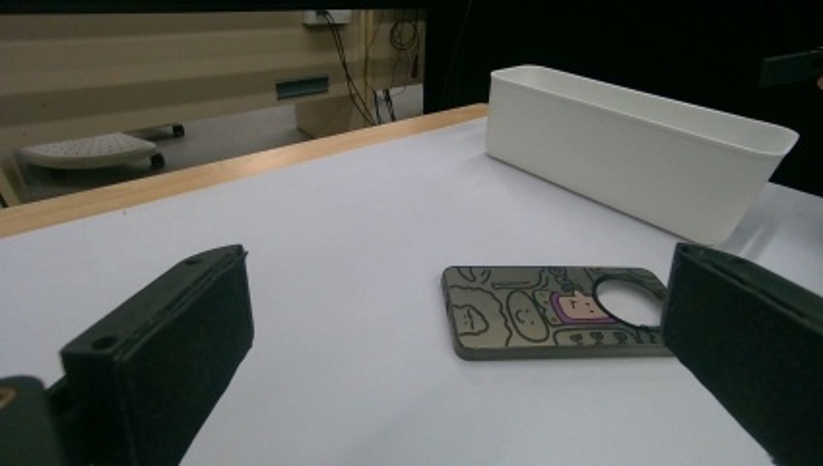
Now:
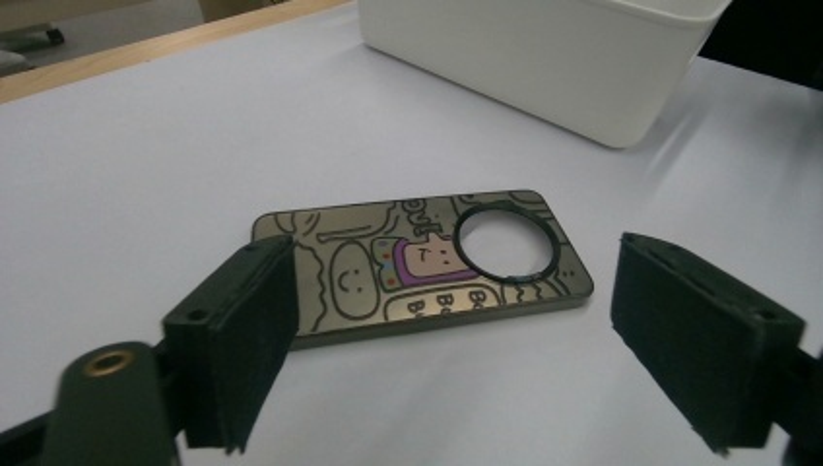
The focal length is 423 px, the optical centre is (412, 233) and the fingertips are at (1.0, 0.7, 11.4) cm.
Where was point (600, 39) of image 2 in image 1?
[692, 163]
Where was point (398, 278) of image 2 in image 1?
[559, 318]
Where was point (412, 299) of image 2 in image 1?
[572, 333]
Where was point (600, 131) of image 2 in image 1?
[692, 231]
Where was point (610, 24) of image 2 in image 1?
[700, 153]
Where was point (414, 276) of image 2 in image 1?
[570, 318]
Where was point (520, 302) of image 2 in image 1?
[653, 343]
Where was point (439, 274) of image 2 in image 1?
[588, 318]
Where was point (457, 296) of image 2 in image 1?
[605, 334]
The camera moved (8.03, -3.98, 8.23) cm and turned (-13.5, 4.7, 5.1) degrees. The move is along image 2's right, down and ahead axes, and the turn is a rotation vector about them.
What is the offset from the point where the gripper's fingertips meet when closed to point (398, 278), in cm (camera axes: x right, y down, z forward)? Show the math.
Same point in image 1: (559, 318)
Lens distortion: small
Corrected for the turn = (559, 318) rotated by (13.5, -4.7, -5.1) degrees = (521, 205)
Parallax in x = 521 - 398 = 123 px
Pixels from centre = 521 - 412 = 109 px
Depth = (focal length * move right - pixels from centre * move ahead) / parallax = (423 * 8.03 - 109 * 8.23) / 123 = (3396.69 - 897.07) / 123 = 2499.62 / 123 = 20.3 cm
Right of the camera = (x - centre x) * depth / focal length = (398 - 412) * 20.3 / 423 = -0.7 cm
Down from the camera = (y - centre y) * depth / focal length = (278 - 233) * 20.3 / 423 = 2.2 cm
Offset = (right, down, depth) - fingertips = (-0.7, 2.2, 20.3) - (1.0, 0.7, 11.4) = (-1.7, 1.5, 8.9) cm
Would the fingertips close on that exact spot? no
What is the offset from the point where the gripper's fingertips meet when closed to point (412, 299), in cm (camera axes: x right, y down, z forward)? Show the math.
Same point in image 1: (572, 333)
Lens distortion: small
Corrected for the turn = (572, 333) rotated by (13.5, -4.7, -5.1) degrees = (534, 218)
Parallax in x = 534 - 412 = 122 px
Pixels from centre = 534 - 412 = 122 px
Depth = (focal length * move right - pixels from centre * move ahead) / parallax = (423 * 8.03 - 122 * 8.23) / 122 = (3396.69 - 1004.06) / 122 = 2392.63 / 122 = 19.6 cm
Right of the camera = (x - centre x) * depth / focal length = (412 - 412) * 19.6 / 423 = 0.0 cm
Down from the camera = (y - centre y) * depth / focal length = (299 - 233) * 19.6 / 423 = 3.1 cm
Offset = (right, down, depth) - fingertips = (0.0, 3.1, 19.6) - (1.0, 0.7, 11.4) = (-1.0, 2.4, 8.2) cm
Would the fingertips close on that exact spot? no
